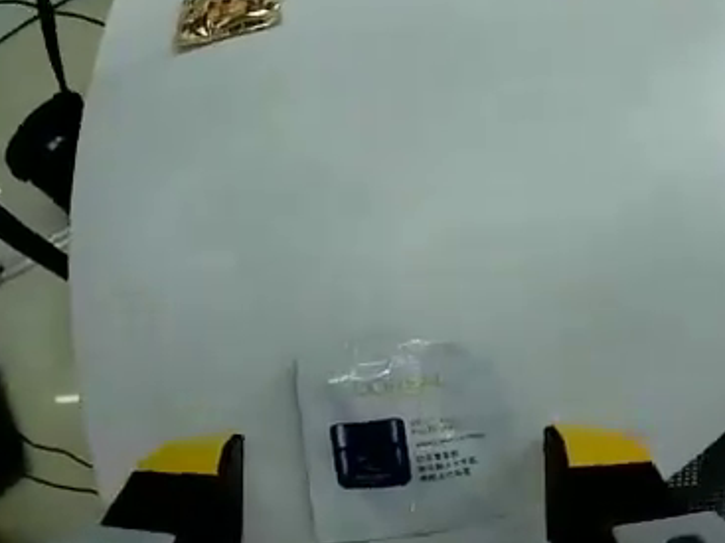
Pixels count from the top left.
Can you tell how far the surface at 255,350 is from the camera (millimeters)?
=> Roughly 130 millimeters.
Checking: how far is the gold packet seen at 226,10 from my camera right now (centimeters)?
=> The gold packet seen at 226,10 sits about 19.9 centimeters away.
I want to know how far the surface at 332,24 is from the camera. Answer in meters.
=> It's about 0.188 meters away.
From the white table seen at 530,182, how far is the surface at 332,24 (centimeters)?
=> The distance is about 13.0 centimeters.
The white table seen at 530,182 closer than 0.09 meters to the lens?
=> no
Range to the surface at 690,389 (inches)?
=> I'd estimate 4.6 inches.
